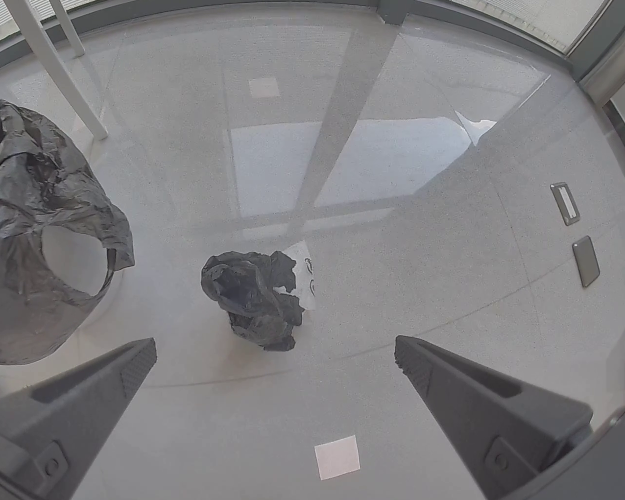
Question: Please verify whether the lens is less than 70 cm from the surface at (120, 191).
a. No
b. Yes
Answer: b

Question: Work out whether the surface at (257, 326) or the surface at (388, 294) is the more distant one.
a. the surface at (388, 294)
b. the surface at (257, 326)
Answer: a

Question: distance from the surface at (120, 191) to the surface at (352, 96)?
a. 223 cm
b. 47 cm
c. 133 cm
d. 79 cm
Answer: b

